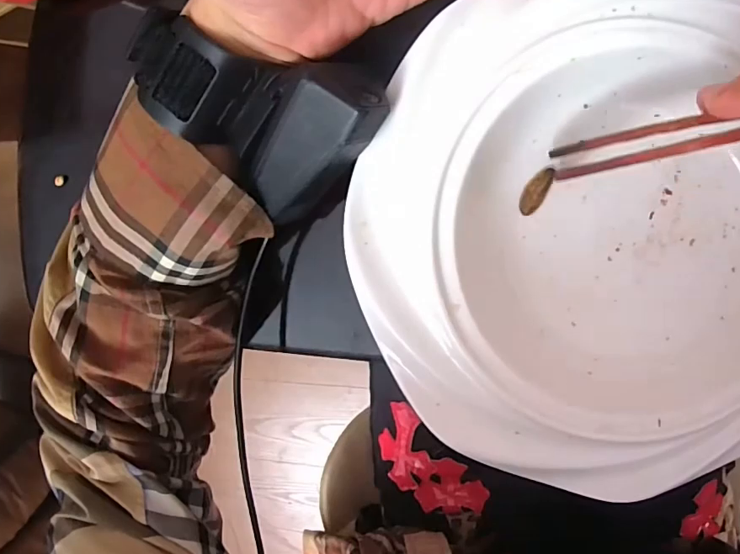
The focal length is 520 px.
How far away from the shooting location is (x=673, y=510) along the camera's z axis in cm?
32.2

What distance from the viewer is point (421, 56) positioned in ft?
0.550

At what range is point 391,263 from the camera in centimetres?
18.6

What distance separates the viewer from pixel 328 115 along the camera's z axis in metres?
0.159

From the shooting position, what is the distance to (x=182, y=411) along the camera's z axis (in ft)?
0.783

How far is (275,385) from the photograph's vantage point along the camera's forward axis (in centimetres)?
112.3

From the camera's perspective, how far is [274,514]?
116.6 cm

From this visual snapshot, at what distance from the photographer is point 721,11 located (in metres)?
0.139
